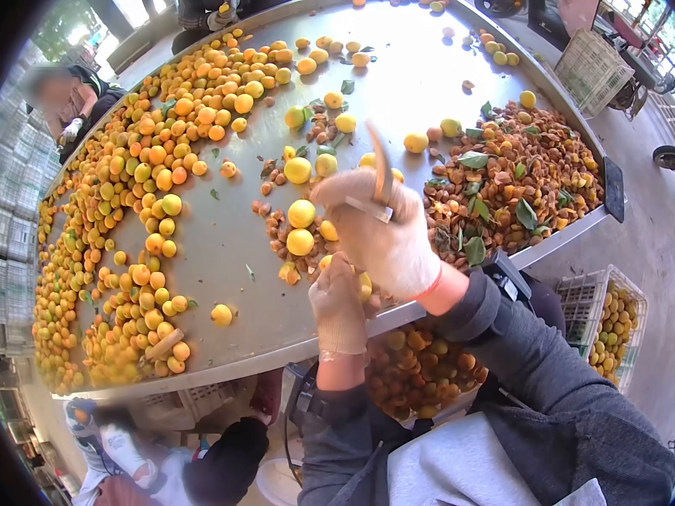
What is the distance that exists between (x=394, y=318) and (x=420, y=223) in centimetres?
19.0

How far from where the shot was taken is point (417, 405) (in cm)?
50.5

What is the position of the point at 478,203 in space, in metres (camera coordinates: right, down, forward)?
(0.232, -0.084, 0.380)

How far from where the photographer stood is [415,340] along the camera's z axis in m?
0.548

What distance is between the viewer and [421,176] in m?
0.479

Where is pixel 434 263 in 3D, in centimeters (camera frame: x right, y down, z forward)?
(8.7, 1.0, 22.1)

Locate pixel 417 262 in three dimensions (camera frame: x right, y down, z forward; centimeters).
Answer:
(6.4, 0.8, 20.0)

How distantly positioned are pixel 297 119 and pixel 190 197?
0.943 ft

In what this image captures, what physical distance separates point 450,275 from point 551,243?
0.286 meters

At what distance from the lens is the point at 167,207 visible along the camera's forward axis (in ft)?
1.510

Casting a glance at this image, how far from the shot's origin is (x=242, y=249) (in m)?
0.457

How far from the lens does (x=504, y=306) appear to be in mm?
231

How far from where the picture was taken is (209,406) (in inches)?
25.26

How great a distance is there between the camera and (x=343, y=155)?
1.585ft

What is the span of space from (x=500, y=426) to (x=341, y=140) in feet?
1.734

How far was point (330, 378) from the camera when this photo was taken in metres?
0.273
